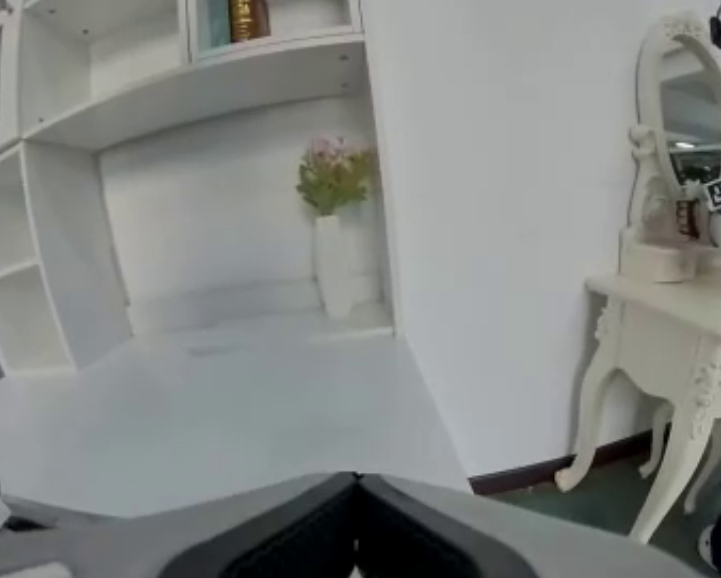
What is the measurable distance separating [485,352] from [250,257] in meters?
0.682

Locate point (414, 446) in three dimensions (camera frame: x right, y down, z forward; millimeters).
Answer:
(54, 157, 294)

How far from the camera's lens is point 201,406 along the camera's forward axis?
0.407m

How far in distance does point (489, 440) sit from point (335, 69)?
1096 millimetres

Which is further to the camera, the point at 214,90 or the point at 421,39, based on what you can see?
the point at 421,39

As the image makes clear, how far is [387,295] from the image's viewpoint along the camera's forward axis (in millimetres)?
655

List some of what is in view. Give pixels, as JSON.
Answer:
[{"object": "white dressing table", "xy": [690, 312]}]

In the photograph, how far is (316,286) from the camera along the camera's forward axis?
775 mm

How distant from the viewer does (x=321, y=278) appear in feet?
2.216

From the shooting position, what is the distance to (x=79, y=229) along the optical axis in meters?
0.618

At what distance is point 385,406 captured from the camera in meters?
0.372

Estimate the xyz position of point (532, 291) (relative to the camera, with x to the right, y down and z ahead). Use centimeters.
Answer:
(47.5, 0.0, 83.0)

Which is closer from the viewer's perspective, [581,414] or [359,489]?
[359,489]

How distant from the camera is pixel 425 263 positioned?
797 millimetres

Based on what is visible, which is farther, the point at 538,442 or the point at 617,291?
the point at 538,442

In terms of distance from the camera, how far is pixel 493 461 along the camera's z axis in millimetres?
965

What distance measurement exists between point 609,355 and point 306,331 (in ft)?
2.719

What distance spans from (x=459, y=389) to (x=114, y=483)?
0.845 metres
